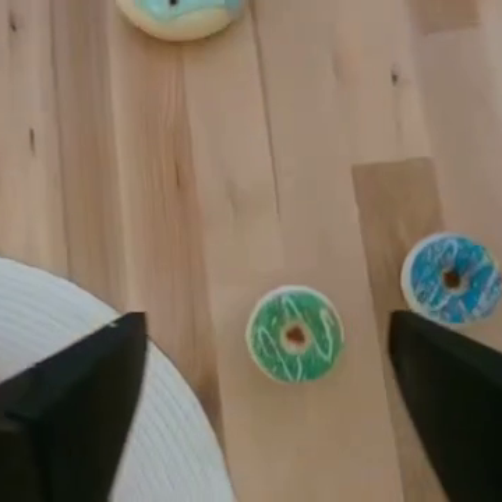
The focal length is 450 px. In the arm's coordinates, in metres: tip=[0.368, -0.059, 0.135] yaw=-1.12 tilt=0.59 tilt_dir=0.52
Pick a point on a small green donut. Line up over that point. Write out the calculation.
Small green donut: pixel (294, 335)
Spot straight below the gripper: (262, 350)
Error right in the image ≈ 0.017 m
Error up in the image ≈ 0.007 m
Image right, in the arm's axes = (cos(yaw), sin(yaw)) = (cos(-1.12), sin(-1.12)) = (0.436, -0.900)
Image up, in the arm's axes = (-sin(yaw), cos(yaw)) = (0.900, 0.436)
Move = error right × image right + error up × image up = 0.017 × (0.436, -0.900) + 0.007 × (0.900, 0.436) = (0.014, -0.012) m
Goal = tip + move = (0.368, -0.059) + (0.014, -0.012) = (0.382, -0.071) m
Length of the move = √(0.014² + (-0.012)²) = 0.018 m
Lined up before the move (within 0.02 m)? 0.018 < 0.02, so yes
